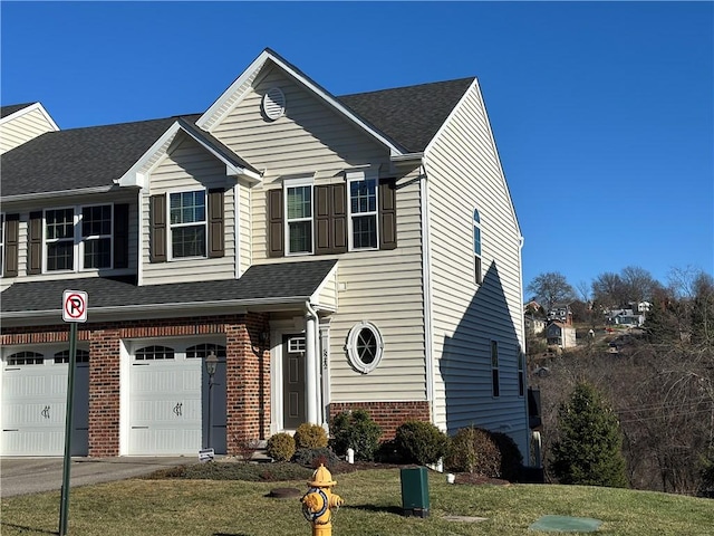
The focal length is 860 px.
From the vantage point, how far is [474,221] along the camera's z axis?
75.6 ft

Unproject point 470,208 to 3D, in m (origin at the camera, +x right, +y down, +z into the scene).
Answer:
(2.98, -1.57, 22.59)

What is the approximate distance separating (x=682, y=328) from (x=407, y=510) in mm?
35593

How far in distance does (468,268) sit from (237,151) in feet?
21.5

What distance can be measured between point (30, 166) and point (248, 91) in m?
7.62

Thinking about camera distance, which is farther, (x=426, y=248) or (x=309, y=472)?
(x=426, y=248)

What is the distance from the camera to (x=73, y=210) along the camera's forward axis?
70.1ft

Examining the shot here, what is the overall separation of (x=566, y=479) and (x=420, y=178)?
24.4ft

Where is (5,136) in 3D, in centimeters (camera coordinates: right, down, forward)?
(-1072, -399, 2611)

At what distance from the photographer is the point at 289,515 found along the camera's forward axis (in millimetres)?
10945

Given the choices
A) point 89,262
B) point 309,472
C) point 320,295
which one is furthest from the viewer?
point 89,262

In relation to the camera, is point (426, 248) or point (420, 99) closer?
point (426, 248)

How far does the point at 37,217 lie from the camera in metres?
21.7

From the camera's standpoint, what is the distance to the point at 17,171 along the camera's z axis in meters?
23.7

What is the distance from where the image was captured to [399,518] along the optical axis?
10.6 m

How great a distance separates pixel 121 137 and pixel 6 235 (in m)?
4.71

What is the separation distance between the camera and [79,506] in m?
11.7

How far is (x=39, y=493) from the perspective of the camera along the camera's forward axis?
1324 cm

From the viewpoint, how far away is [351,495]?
12.5m

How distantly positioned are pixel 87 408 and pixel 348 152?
8.42 meters

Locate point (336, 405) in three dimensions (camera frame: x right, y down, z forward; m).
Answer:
(-0.44, 2.96, 18.42)

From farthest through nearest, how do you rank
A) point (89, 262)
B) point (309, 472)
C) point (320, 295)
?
point (89, 262)
point (320, 295)
point (309, 472)
